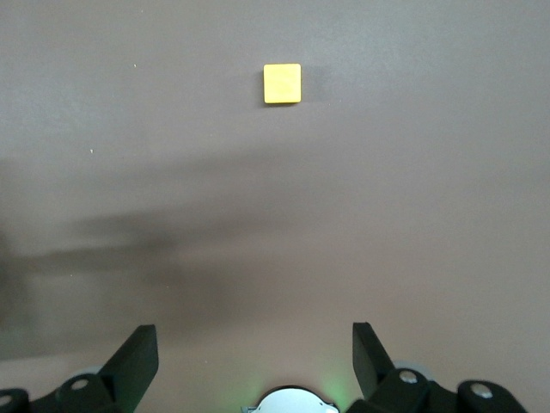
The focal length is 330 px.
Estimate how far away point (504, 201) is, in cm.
53.7
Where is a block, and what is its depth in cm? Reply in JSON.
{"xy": [283, 83], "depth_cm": 45.2}
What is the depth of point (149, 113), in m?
0.515
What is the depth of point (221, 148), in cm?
52.8
